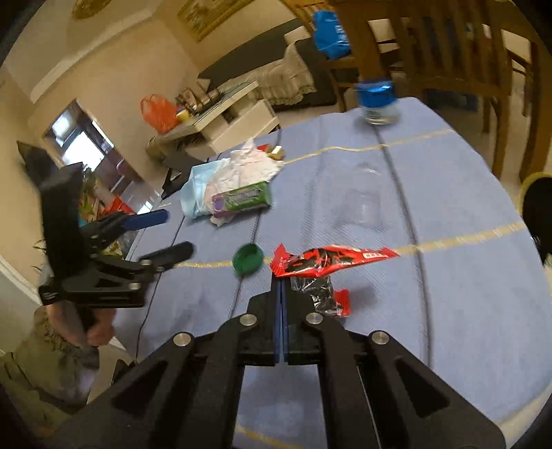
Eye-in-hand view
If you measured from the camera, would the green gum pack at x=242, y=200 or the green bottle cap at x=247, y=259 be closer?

The green bottle cap

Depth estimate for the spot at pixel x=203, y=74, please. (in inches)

103.5 inches

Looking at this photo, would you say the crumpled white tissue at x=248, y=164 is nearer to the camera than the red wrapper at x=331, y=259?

No

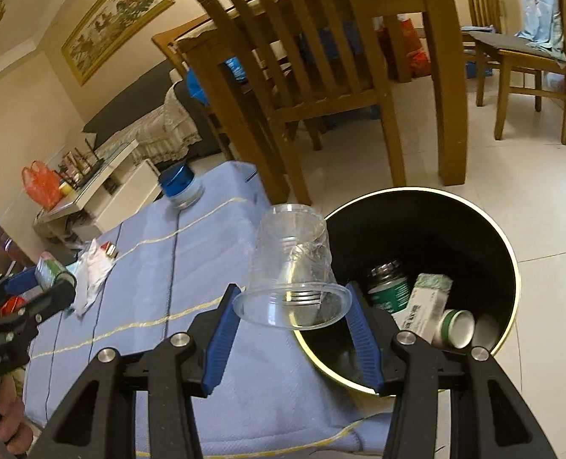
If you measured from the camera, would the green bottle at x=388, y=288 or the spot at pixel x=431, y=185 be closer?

The green bottle at x=388, y=288

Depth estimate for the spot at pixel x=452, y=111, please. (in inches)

23.6 inches

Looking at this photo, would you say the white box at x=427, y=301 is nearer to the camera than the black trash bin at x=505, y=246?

No

